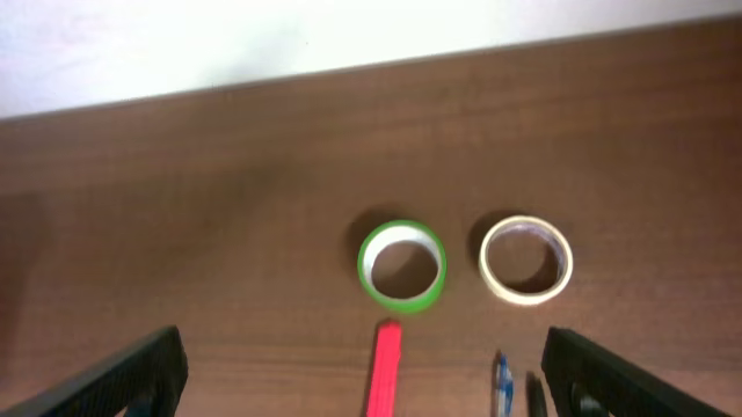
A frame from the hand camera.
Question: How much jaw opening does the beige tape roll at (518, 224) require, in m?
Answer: 0.094 m

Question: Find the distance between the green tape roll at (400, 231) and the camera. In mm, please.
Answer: 409 mm

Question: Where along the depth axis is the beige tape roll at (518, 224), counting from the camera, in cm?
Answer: 41.1 cm

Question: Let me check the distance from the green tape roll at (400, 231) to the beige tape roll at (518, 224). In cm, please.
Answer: 13.0 cm

